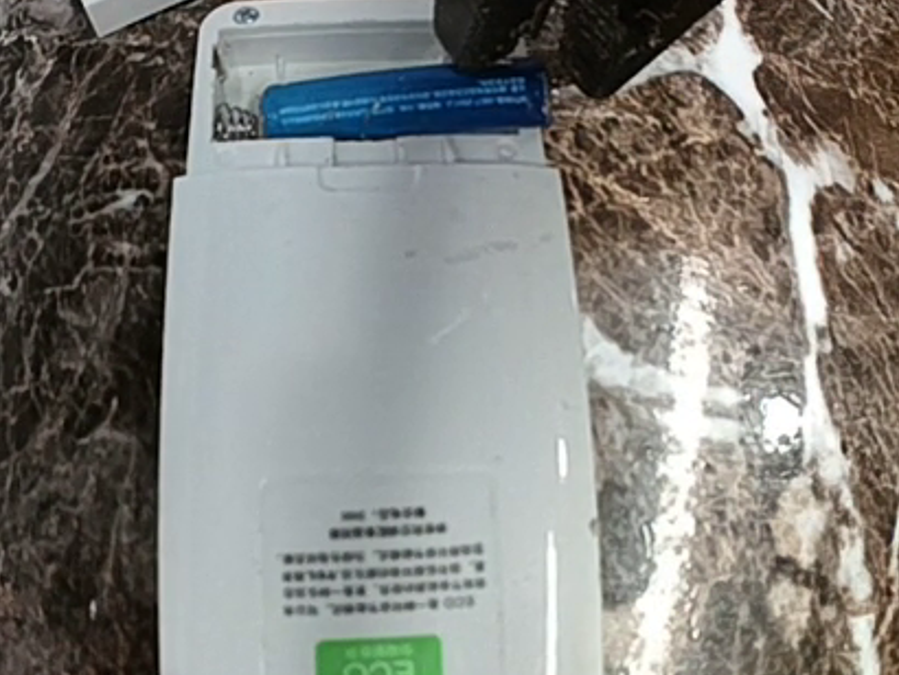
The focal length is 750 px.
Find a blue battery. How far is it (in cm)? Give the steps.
Pixel: (430, 99)
Edges: (262, 112), (547, 93)
Apparent size = √((547 − 262)² + (112 − 93)²) = 286 px
True size ≈ 4.0 cm
Depth = focal length × true size ÷ apparent size = 750 × 4.0 ÷ 286 = 10.5 cm
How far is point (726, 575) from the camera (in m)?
0.10
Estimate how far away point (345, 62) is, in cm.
11.3
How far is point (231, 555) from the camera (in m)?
0.09
